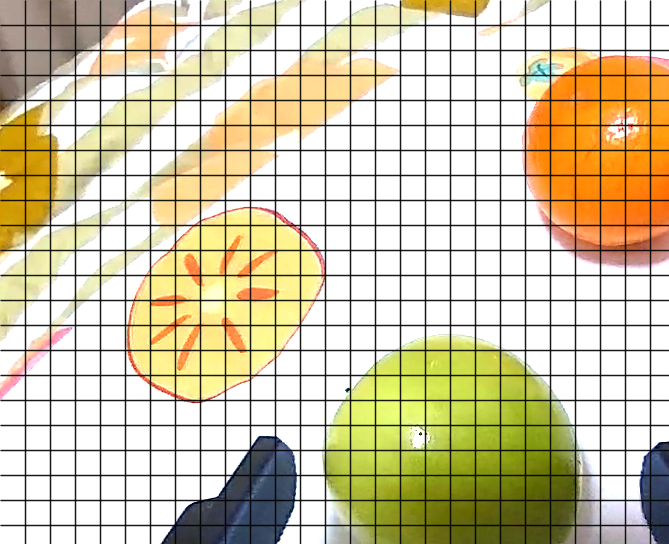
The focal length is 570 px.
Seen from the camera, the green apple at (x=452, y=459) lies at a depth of 9.3 centimetres.
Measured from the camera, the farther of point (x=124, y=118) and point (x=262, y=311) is point (x=124, y=118).
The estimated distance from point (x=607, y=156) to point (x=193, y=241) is 16.3 centimetres.
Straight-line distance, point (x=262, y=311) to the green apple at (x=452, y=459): 11.3 centimetres.
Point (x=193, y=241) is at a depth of 23.4 centimetres.
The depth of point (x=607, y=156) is 13.6 centimetres.
